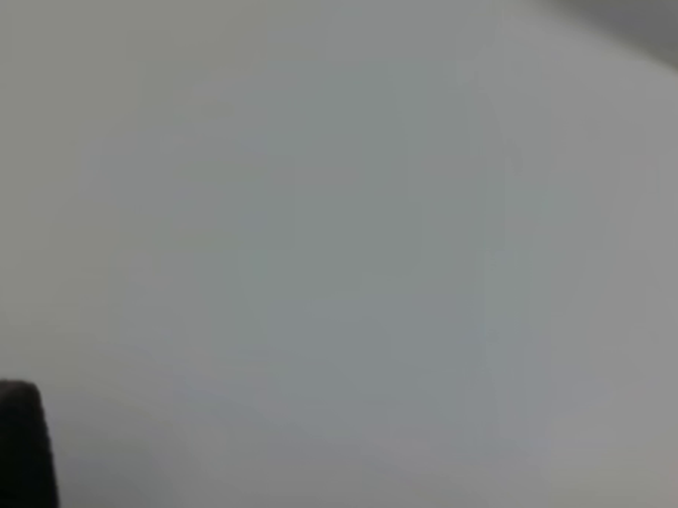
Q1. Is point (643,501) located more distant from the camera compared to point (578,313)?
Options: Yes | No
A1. No

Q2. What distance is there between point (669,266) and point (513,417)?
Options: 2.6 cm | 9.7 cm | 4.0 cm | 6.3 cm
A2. 9.7 cm

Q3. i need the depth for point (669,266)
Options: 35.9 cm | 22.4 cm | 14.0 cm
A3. 35.9 cm

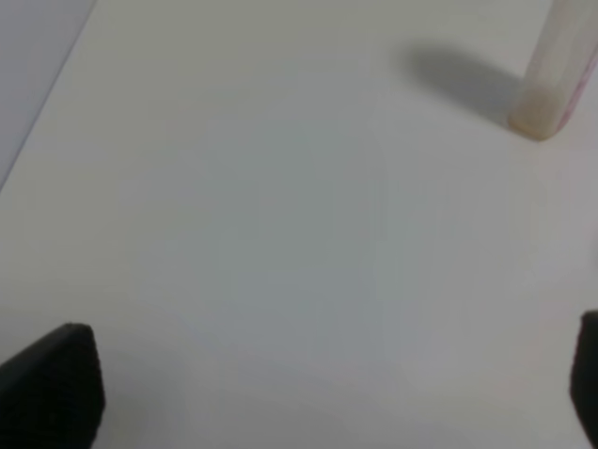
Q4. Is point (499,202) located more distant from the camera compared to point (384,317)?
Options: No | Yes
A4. Yes

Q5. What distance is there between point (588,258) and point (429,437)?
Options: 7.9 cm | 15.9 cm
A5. 15.9 cm

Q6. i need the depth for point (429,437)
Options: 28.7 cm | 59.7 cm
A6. 28.7 cm

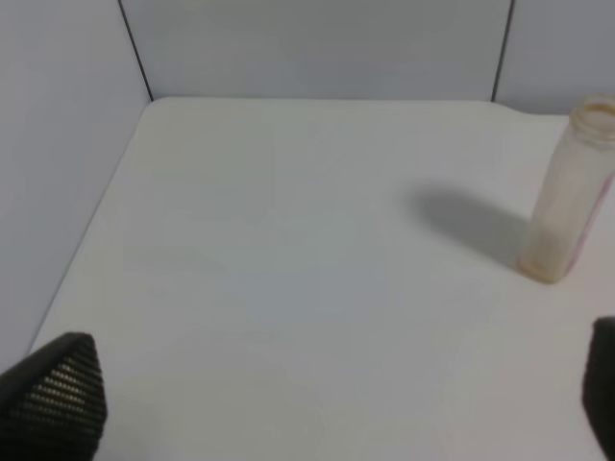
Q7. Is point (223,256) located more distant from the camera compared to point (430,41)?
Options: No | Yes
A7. No

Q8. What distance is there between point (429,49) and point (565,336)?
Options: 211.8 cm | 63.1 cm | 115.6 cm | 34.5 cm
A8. 34.5 cm

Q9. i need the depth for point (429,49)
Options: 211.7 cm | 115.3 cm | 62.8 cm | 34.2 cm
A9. 62.8 cm

